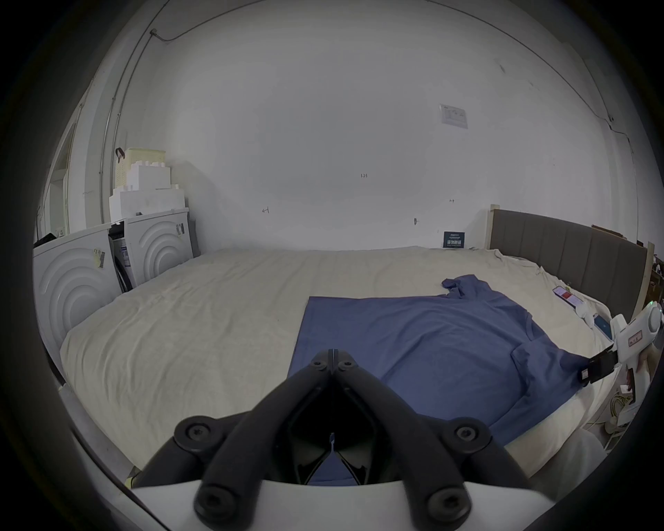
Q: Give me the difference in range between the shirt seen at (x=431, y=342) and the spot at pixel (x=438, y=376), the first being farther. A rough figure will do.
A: 0.08 m.
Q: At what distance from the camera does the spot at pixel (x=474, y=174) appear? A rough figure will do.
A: It's 1.04 m away.
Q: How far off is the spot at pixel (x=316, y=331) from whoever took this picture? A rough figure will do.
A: The depth is 0.42 m.
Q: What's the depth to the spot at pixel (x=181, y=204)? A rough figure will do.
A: Depth: 1.11 m.
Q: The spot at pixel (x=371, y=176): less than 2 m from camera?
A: Yep.
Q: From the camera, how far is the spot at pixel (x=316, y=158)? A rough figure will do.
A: Somewhere near 1.10 m.
